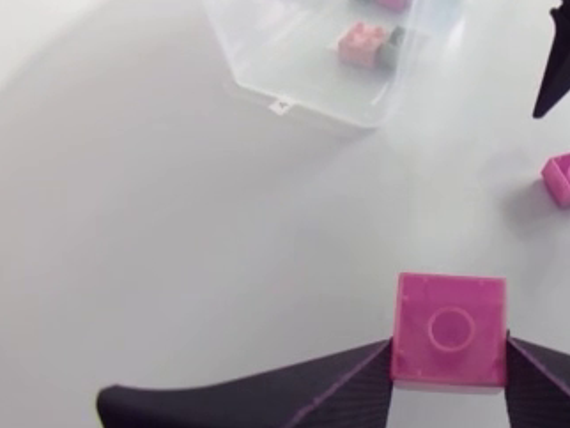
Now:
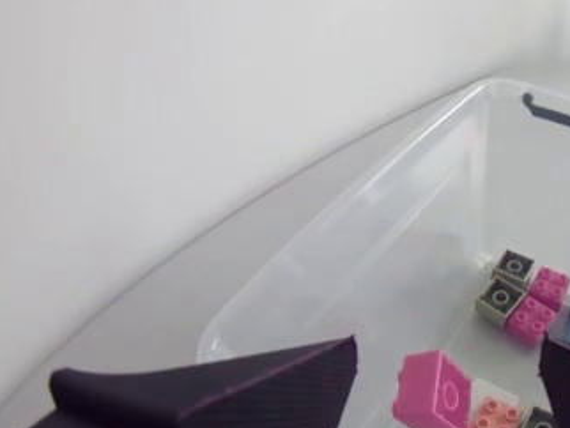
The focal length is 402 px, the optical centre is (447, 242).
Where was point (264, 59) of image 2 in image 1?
out of view
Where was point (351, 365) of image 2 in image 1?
on the gripper
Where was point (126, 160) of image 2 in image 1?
out of view
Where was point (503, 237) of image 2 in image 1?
out of view
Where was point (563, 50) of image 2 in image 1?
out of view
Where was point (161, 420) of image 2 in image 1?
on the gripper
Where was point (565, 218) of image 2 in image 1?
out of view
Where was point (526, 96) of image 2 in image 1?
out of view
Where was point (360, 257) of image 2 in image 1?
out of view
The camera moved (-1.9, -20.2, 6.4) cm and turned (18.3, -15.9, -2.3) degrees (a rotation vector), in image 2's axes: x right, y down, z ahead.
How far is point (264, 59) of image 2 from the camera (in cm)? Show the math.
Same point in image 1: out of view, so can't triangulate
Depth: about 39.4 cm
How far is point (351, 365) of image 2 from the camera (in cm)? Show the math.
Same point in image 1: it moves with the camera, so can't triangulate
Depth: about 9.6 cm
